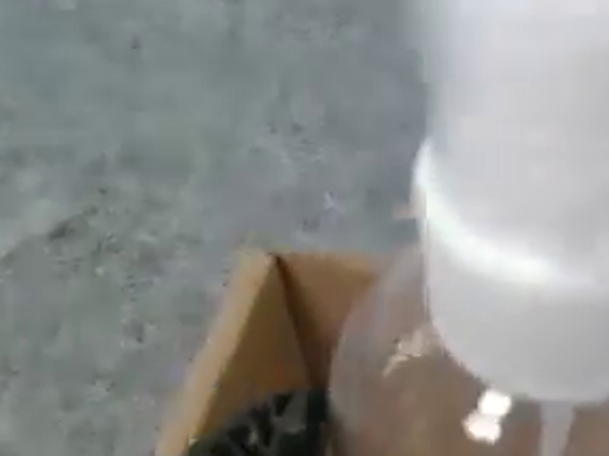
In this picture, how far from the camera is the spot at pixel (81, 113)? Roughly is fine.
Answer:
277 mm.
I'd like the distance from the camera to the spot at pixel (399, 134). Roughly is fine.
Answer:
270 mm.
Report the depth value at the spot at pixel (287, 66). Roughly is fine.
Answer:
285 mm.
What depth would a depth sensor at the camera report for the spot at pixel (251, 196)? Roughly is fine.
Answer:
257 mm.
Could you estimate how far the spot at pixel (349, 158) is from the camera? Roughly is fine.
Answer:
264 mm.
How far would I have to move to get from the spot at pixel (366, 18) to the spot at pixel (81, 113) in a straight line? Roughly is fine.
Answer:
86 mm.
